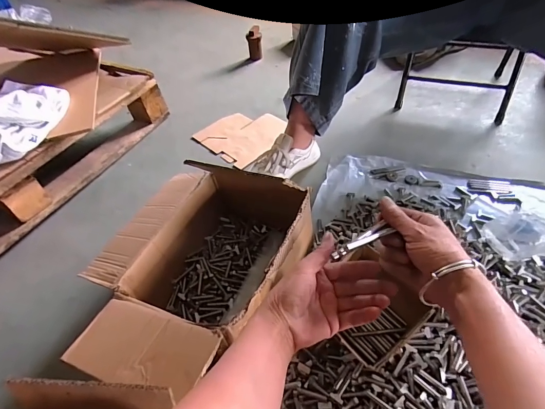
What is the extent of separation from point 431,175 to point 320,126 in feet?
1.123

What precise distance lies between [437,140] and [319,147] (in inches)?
14.79

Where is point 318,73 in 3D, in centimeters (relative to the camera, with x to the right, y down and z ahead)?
(10.1, -28.7, 74.4)

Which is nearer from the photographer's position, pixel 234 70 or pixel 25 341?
pixel 25 341

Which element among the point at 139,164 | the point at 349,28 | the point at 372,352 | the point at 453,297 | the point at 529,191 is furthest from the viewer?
the point at 139,164

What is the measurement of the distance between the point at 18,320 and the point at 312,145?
83.4 centimetres

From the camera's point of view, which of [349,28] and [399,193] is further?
[399,193]

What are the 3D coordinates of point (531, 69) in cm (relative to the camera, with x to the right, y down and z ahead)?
(94.8, -49.6, 124.0)

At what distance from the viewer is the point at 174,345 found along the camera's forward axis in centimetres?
50.4

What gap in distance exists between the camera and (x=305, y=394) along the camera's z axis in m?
0.551

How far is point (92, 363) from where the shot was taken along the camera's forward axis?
488mm

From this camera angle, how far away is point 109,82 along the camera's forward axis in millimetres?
1113

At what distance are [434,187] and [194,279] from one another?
0.659 metres

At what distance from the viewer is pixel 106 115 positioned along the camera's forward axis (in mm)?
1018

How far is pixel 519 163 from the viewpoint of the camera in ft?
3.096

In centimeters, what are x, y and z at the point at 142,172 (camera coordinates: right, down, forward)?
(-40.6, -10.0, 105.9)

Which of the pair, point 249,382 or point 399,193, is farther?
point 399,193

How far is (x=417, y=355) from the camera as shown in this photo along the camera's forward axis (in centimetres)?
54.3

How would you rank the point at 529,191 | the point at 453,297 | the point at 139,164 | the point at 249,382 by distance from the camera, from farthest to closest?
1. the point at 139,164
2. the point at 529,191
3. the point at 453,297
4. the point at 249,382

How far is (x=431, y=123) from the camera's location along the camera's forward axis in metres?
1.108

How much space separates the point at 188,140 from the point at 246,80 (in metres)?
0.420

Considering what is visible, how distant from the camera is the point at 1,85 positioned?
40.39 inches

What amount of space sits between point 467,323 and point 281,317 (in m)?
0.160
